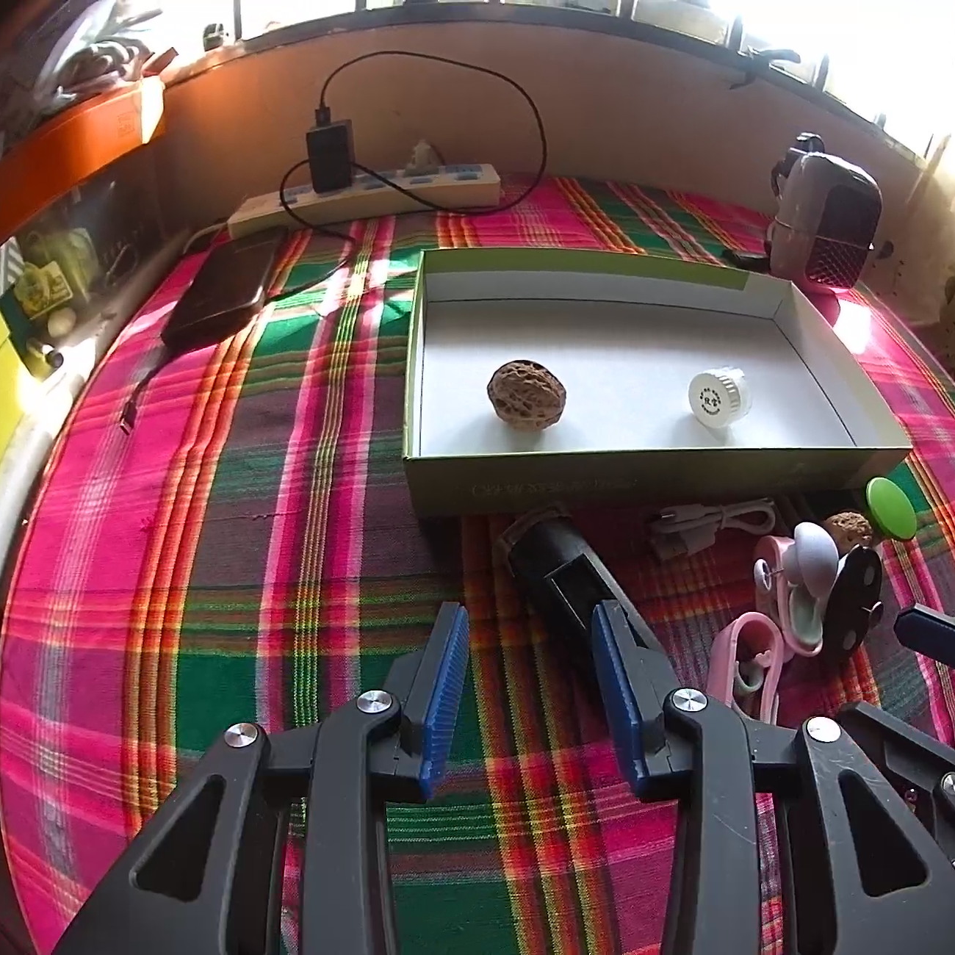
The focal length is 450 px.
Prompt: Which of the pink clip at (750, 631) and the white cap at (718, 392) is the camera farther from?
Response: the white cap

Prompt: How wide does the hand have to open to take the walnut at (526, 392)?
Response: about 3.1 centimeters

